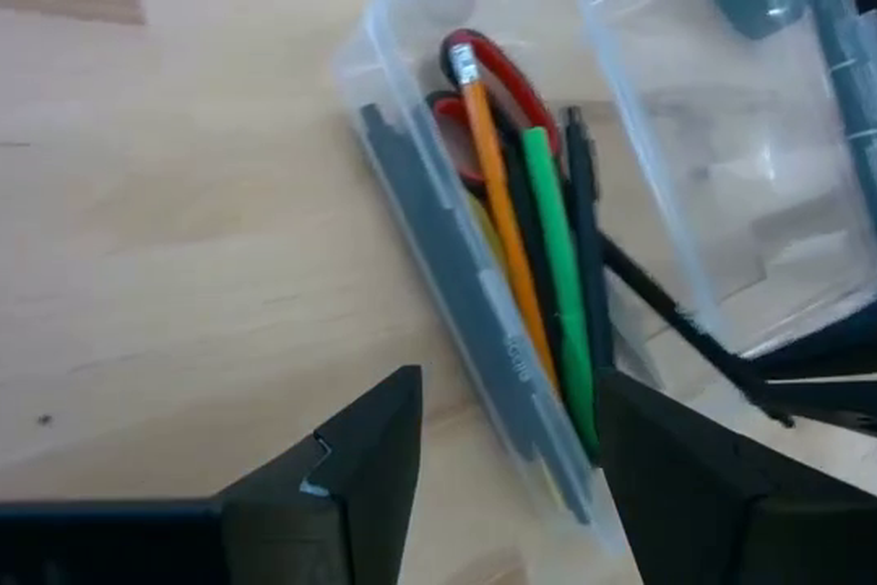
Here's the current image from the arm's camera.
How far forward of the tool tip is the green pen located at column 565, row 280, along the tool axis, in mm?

The green pen located at column 565, row 280: 100 mm.

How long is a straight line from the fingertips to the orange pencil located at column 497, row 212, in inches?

Distance is 4.2 in.

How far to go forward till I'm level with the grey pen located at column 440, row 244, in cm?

Roughly 9.1 cm.

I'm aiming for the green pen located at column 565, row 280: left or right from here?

Hmm, right.

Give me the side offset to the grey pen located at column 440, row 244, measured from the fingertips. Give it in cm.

Just about 1.8 cm left.

